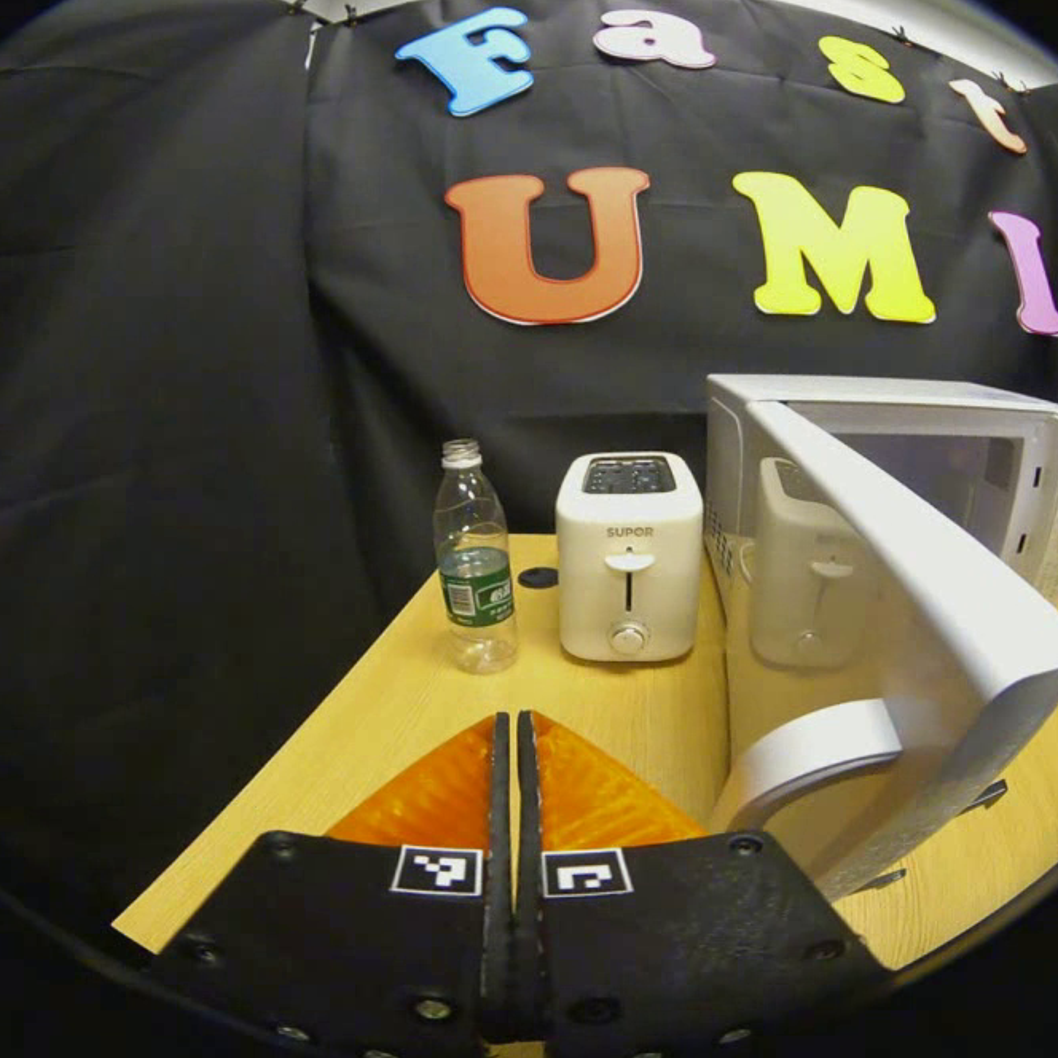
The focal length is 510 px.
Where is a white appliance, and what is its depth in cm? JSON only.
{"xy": [630, 501], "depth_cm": 38.4}
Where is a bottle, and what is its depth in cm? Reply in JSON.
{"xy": [474, 561], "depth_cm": 38.2}
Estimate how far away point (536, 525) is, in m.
0.79
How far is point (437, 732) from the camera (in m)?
0.33
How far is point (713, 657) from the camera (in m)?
0.40
